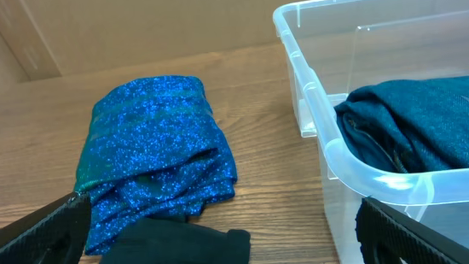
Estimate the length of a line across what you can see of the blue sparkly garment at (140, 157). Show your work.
Actual span: about 15.8 cm
Endpoints: (75, 184), (217, 127)
Apparent span = sqrt((217 - 75)^2 + (184 - 127)^2) = 153 px
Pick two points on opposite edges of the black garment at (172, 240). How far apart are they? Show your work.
Actual span: about 11.2 cm
Endpoints: (116, 240), (249, 240)
Apparent span = 249 - 116 = 133 px
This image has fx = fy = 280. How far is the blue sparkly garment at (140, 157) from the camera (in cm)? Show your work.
Depth = focal length * actual span / apparent span = 280 * 15.8 / 153 = 28.9 cm
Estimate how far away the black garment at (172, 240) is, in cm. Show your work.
Depth = focal length * actual span / apparent span = 280 * 11.2 / 133 = 23.6 cm
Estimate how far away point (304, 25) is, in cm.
33.1
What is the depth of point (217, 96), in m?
0.45
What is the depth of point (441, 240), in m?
0.06
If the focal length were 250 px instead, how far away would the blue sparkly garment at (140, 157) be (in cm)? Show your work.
Depth = focal length * actual span / apparent span = 250 * 15.8 / 153 = 25.8 cm
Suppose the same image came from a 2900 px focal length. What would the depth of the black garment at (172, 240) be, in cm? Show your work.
Depth = focal length * actual span / apparent span = 2900 * 11.2 / 133 = 244.2 cm
